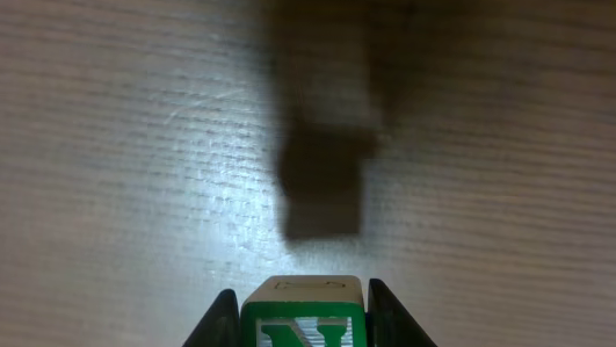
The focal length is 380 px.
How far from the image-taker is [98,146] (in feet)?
0.38

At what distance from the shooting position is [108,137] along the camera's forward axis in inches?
4.54

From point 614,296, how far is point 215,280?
14.8 centimetres

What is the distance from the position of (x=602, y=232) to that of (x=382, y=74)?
0.308 ft

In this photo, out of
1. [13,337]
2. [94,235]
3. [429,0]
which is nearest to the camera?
[429,0]

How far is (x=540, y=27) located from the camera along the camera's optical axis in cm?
10.0

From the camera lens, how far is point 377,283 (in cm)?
9.2

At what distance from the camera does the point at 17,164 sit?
120 millimetres

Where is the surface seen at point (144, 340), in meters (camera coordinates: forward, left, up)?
(0.157, 0.071, -0.072)

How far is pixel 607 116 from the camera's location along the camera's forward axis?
0.11 meters

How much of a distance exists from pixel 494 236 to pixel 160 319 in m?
0.13

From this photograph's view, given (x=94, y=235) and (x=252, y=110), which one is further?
(x=94, y=235)

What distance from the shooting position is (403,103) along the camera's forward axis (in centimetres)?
11.0

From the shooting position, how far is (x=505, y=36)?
0.10m

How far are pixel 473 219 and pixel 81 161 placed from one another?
0.13 m

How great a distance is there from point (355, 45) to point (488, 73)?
0.124 ft

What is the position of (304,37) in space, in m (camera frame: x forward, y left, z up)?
(0.102, 0.001, 0.036)

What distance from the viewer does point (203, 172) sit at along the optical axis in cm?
12.1

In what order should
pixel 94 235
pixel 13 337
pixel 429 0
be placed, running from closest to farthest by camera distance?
pixel 429 0, pixel 94 235, pixel 13 337

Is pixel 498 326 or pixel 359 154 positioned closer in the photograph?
pixel 359 154

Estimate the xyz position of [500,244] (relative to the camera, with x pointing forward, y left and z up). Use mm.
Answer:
(131, -66, -24)

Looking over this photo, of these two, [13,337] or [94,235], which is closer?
[94,235]

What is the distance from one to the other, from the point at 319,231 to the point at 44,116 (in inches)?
3.74
